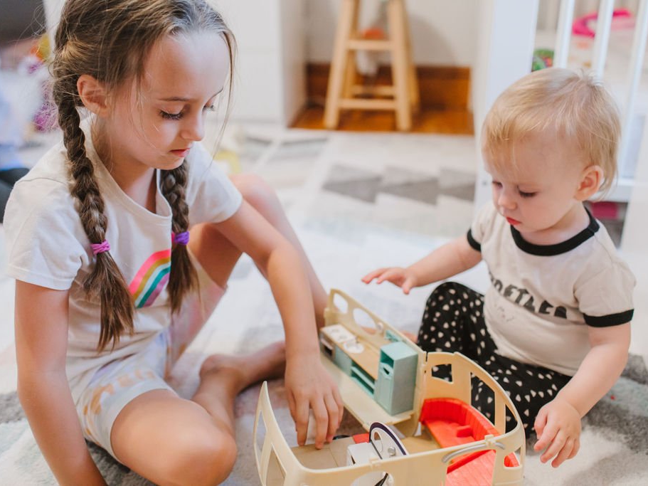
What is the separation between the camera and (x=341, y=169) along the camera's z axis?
1.92 m

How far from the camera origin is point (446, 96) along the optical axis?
2.70 meters

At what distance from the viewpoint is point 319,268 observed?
1.31 meters

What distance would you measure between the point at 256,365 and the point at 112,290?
11.5 inches

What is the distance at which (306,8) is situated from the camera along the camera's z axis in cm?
263

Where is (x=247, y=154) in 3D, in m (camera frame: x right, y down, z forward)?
(-0.24, -0.28, 2.04)

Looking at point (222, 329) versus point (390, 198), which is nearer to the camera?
point (222, 329)

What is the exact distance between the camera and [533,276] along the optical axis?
854 millimetres

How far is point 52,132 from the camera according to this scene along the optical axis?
30.2 inches

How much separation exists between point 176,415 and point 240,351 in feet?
1.06

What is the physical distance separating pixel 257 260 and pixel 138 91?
331 mm

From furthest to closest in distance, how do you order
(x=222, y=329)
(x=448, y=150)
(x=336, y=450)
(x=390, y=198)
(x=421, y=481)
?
(x=448, y=150), (x=390, y=198), (x=222, y=329), (x=336, y=450), (x=421, y=481)

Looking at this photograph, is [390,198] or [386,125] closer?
[390,198]

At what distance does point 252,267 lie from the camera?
1316mm

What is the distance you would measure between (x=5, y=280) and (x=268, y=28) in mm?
1301

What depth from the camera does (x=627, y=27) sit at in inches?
72.0

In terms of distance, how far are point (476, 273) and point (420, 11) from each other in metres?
1.64

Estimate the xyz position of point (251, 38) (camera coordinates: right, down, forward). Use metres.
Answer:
(-0.24, -0.69, 2.22)

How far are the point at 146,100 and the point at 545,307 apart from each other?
553 millimetres

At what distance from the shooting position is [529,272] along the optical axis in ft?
2.82

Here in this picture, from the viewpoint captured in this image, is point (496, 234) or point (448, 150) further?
point (448, 150)

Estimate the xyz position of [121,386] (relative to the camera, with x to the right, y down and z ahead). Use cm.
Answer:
(-24, 17, 77)

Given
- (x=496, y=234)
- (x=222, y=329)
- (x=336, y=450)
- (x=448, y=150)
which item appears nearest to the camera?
(x=336, y=450)
